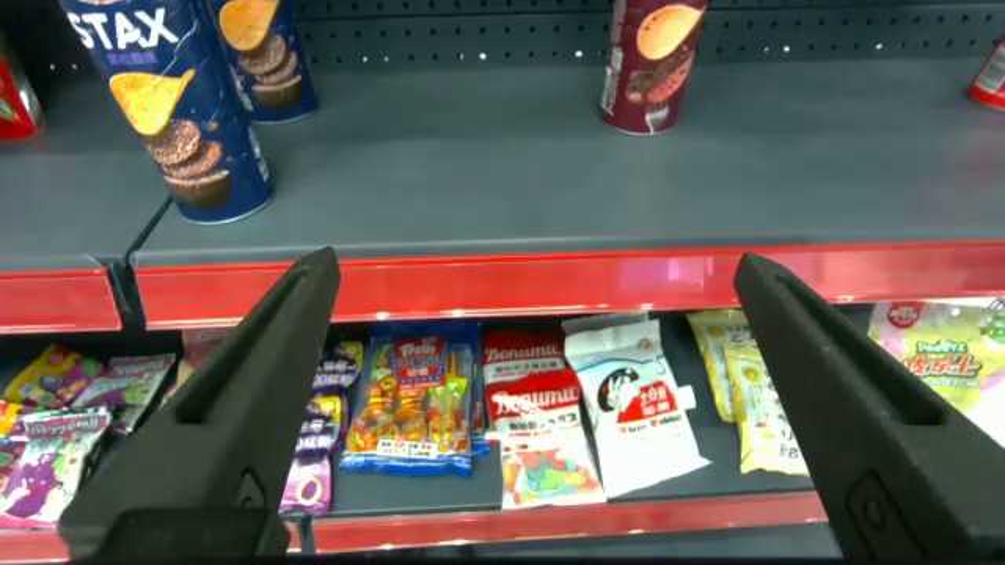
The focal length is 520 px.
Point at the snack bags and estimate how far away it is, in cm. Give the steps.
Location: (518, 416)
Opposite edges: (536, 372), (554, 504)
Size in pixels = √((554 - 536)² + (504 - 372)²) = 133 px
Physical size ≈ 17.0 cm
Depth = focal length × physical size / size in pixels = 520 × 17.0 / 133 = 66.5 cm
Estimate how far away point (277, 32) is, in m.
0.411
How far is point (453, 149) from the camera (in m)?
0.421
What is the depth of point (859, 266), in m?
0.334
